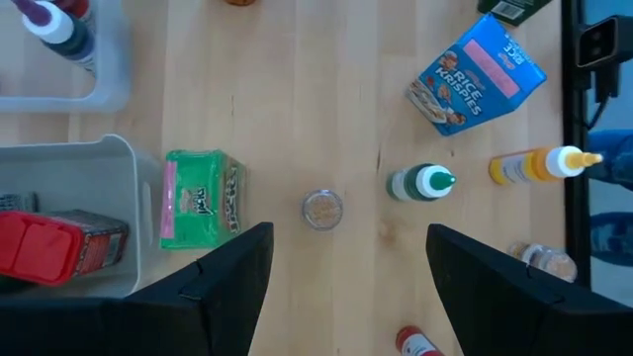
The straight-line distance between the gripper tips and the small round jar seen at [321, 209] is 0.187 m.
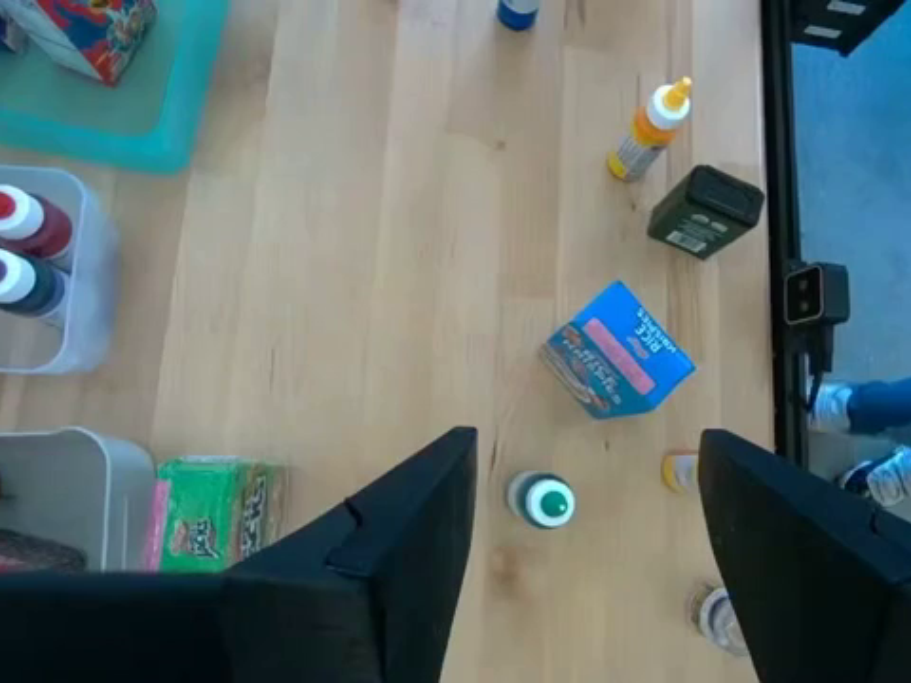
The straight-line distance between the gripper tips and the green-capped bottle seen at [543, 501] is 0.266 m.
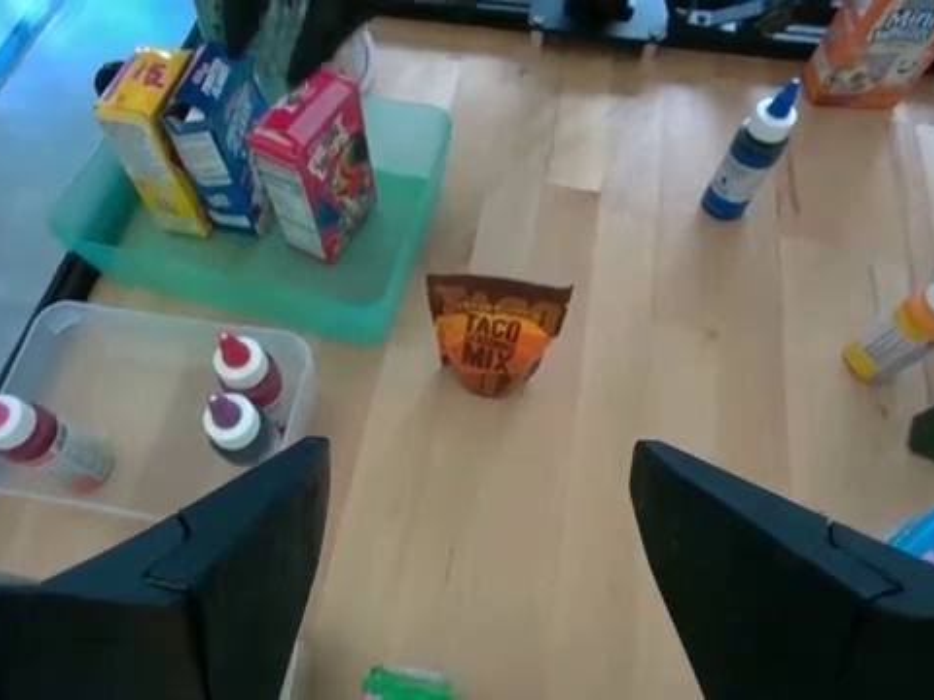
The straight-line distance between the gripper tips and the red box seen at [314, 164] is 0.343 m.
